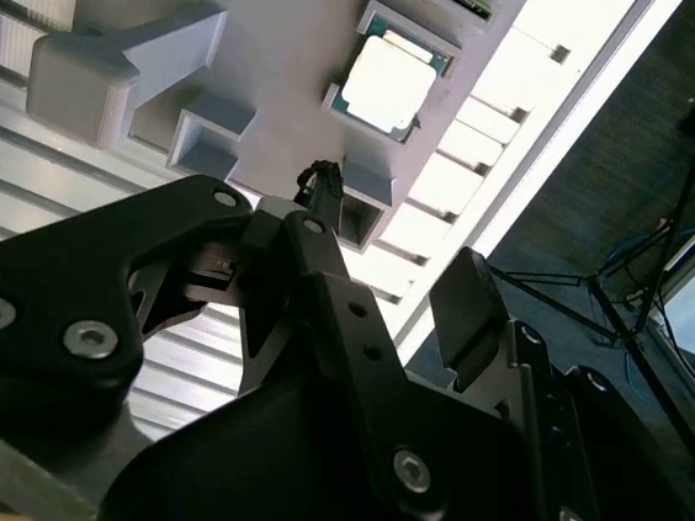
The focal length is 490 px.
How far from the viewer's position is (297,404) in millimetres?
76

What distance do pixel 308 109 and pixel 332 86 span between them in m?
0.026

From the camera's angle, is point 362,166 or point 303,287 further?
point 362,166

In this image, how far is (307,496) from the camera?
0.209 ft

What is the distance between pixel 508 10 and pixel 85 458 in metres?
0.280

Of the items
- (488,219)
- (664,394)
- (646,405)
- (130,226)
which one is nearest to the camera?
(130,226)

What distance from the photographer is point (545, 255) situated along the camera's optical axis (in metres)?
1.320

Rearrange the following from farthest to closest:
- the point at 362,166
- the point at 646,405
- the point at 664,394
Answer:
the point at 646,405 → the point at 664,394 → the point at 362,166

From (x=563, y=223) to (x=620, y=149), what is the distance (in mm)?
224

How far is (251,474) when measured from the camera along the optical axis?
2.48 inches

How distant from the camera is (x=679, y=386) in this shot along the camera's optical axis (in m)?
1.087

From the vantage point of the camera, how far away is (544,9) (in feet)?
0.864

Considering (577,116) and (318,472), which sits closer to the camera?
(318,472)

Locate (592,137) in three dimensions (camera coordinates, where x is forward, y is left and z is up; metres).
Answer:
(1.136, -0.581, 0.293)

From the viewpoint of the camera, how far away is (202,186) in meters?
0.113

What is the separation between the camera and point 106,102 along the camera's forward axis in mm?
158

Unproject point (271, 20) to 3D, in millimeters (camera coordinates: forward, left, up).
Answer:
(270, 42, 133)

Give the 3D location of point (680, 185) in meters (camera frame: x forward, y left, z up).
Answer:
(1.189, -0.837, 0.189)

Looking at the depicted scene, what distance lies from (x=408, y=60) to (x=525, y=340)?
0.627 ft

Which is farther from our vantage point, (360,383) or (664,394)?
(664,394)

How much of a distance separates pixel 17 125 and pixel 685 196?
1304mm

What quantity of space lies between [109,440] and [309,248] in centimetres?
5.6

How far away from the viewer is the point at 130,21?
10.83 inches
